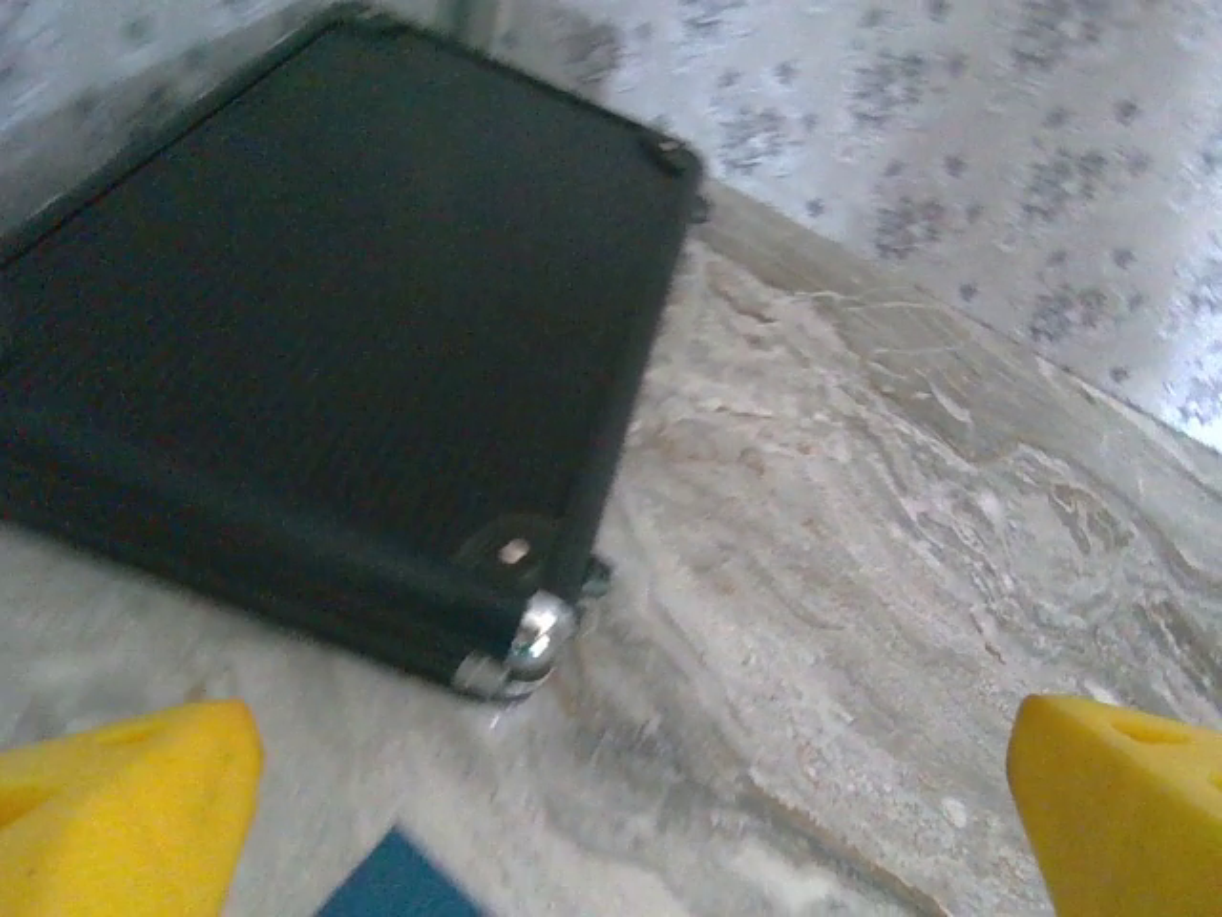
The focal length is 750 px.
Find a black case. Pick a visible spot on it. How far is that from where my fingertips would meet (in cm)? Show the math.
Where the fingertips would meet: at (630, 741), depth ≈ 9.3 cm
Black case: at (325, 354), depth ≈ 23.6 cm
Ahead = object depth - fingertip depth = 23.6 - 9.3 = 14.3 cm
Right of the fingertips ≈ -9.4 cm
Down from the fingertips ≈ -6.8 cm
Total distance = sqrt(ahead^2 + right^2 + down^2) = sqrt(14.3^2 + (-9.4)^2 + (-6.8)^2) = 18.4 cm
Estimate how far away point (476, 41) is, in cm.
48.6
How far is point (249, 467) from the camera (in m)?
0.205
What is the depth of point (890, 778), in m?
0.282
